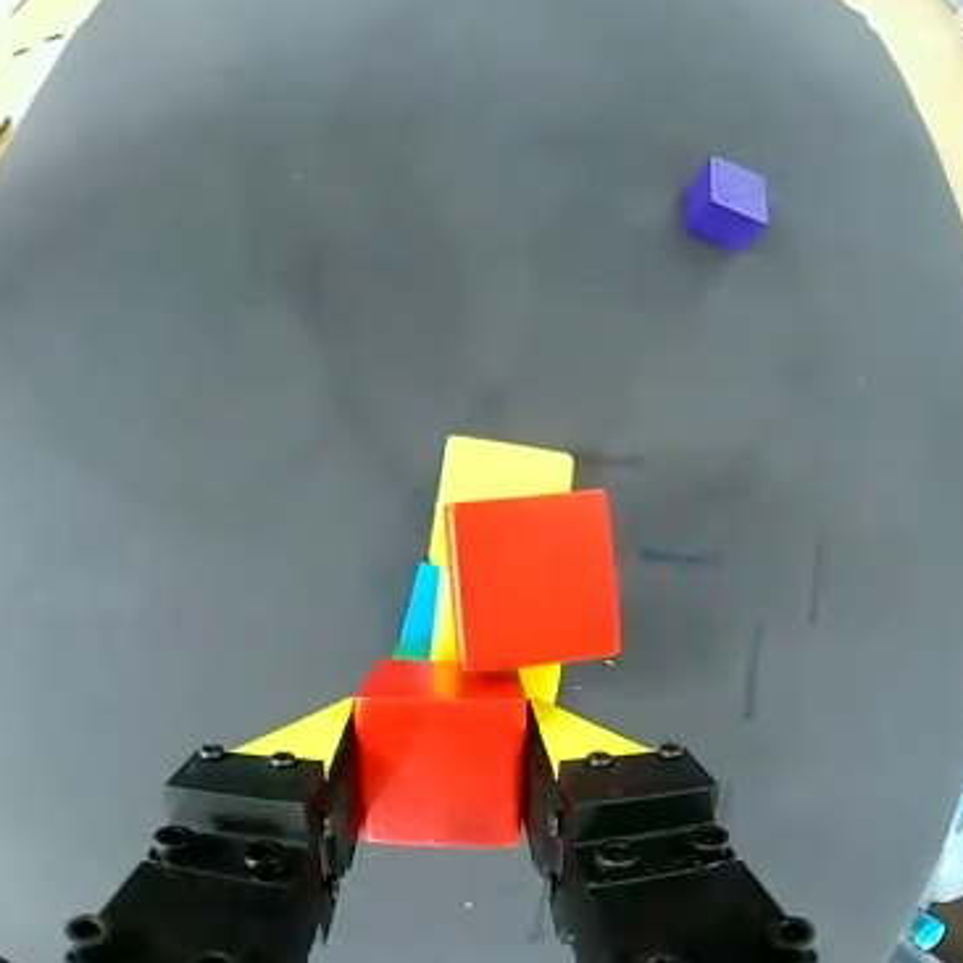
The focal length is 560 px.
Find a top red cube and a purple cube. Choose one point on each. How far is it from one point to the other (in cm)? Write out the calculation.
Top red cube: pixel (535, 582), depth ≈ 9.6 cm
Purple cube: pixel (727, 196), depth ≈ 19.9 cm
Offset across the image ≈ 18.4 cm
Depth offset = 19.9 - 9.6 = 10.3 cm
Straight-line distance = √(offset across the image² + depth offset²) = √(18.4² + 10.3²) = 21.1 cm
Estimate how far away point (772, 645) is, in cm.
21.7
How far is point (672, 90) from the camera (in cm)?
23.6
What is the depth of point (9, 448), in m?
0.207
